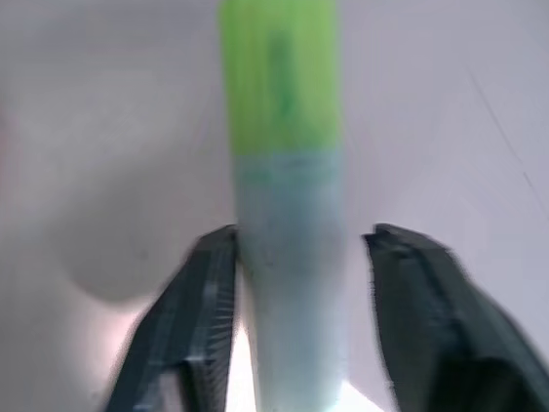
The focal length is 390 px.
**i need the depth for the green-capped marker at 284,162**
Roughly 8.7 centimetres.

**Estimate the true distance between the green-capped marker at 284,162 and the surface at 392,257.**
Roughly 3.1 centimetres.

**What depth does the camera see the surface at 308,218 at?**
Roughly 9.3 centimetres.

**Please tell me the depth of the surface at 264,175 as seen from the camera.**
Roughly 8.8 centimetres.

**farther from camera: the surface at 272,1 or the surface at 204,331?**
The surface at 272,1.

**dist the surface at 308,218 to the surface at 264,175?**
Roughly 1.5 centimetres.

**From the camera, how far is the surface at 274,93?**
Roughly 8.3 centimetres.

